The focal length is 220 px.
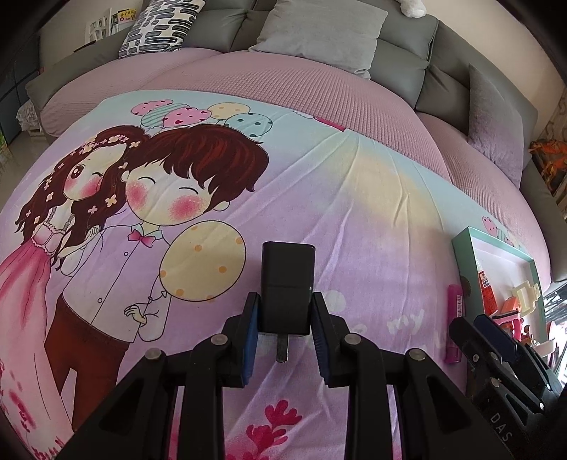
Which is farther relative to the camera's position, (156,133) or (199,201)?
(156,133)

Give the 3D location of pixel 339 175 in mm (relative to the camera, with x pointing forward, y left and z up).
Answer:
(215, -59, 71)

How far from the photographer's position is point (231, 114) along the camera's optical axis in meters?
0.242

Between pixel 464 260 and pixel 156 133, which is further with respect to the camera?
pixel 156 133

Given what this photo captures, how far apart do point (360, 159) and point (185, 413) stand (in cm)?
27.6

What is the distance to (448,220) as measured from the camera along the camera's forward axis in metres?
0.222

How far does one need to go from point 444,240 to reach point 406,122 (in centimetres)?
33.4

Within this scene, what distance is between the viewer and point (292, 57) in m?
0.481

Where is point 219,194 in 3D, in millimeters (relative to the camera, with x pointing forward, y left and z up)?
(175, 53, 41)

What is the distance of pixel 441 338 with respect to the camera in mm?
147

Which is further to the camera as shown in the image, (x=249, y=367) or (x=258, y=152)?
(x=258, y=152)

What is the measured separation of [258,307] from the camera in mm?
113

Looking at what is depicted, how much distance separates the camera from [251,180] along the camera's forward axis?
0.615 ft

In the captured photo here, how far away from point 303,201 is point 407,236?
0.112 meters

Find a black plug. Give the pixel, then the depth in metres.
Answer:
(287, 283), 0.115 metres

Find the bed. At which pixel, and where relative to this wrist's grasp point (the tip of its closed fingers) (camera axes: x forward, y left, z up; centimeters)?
[371,219], offset (6.3, -8.5, 5.8)

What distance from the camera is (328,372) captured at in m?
0.069

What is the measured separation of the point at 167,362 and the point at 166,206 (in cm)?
13.3

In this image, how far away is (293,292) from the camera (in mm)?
113
